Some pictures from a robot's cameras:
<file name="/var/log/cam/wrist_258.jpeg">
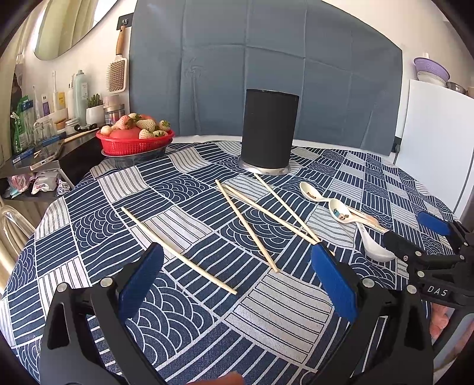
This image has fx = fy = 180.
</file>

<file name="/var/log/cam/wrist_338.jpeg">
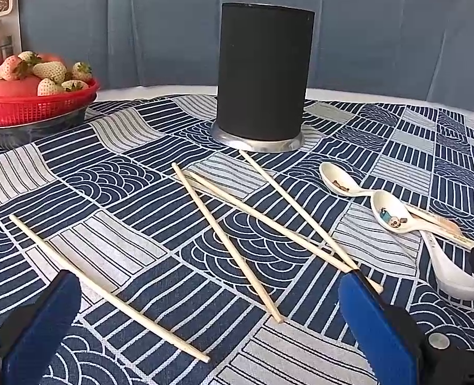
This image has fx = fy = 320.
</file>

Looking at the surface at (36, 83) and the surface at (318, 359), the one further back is the surface at (36, 83).
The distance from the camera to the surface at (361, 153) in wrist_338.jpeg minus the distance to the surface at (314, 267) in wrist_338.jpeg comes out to 17.4 centimeters.
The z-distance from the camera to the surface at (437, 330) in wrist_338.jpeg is 15.8 centimeters.
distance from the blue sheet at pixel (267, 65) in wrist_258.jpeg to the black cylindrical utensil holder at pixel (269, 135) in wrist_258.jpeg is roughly 33.9 centimeters
